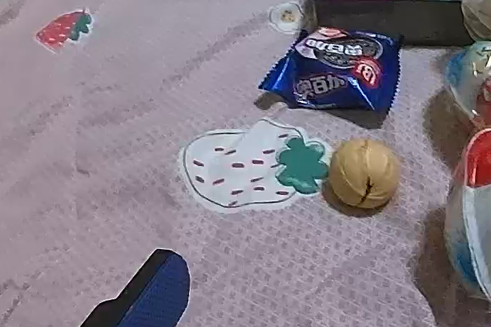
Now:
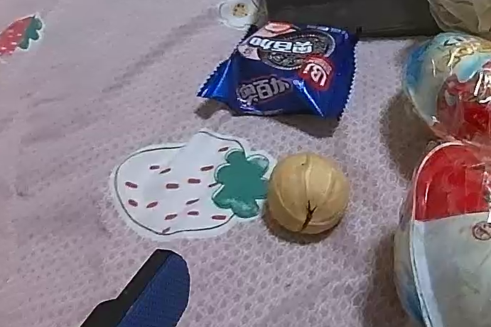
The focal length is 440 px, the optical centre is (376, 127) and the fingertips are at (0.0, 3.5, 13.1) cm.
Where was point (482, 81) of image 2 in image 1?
out of view
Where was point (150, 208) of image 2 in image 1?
[217, 184]
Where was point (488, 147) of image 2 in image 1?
out of view
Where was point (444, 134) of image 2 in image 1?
[482, 124]
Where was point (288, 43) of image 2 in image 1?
[341, 46]
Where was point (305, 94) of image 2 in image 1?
[358, 90]
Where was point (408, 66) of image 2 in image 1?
[449, 68]
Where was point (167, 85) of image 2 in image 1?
[224, 79]
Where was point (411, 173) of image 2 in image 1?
[458, 155]
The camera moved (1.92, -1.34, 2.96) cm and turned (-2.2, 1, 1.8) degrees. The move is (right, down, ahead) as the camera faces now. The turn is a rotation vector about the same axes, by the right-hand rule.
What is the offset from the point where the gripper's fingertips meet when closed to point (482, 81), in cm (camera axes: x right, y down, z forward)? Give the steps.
Same point in image 1: out of view, so can't triangulate
Estimated depth ~ 17.1 cm
Right of the camera = (x - centre x) * depth / focal length = (482 - 376) * 17.1 / 440 = 4.1 cm
Down from the camera = (y - centre y) * depth / focal length = (81 - 127) * 17.1 / 440 = -1.8 cm
Offset = (right, down, depth) - fingertips = (4.1, -1.8, 17.1) - (0.0, 3.5, 13.1) = (4.1, -5.3, 4.0) cm
If I closed now, would that point be between the fingertips? no
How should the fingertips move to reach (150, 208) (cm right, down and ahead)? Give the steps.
Same point in image 1: (217, 184)
Lens distortion: too large to triangulate
Estimated depth ~ 17.3 cm
Right of the camera ~ -9.9 cm
Down from the camera ~ 3.6 cm
Offset = (right, down, depth) - fingertips = (-9.9, 3.6, 17.3) - (0.0, 3.5, 13.1) = (-9.9, 0.1, 4.2) cm
If I closed now, would that point be between the fingertips? no
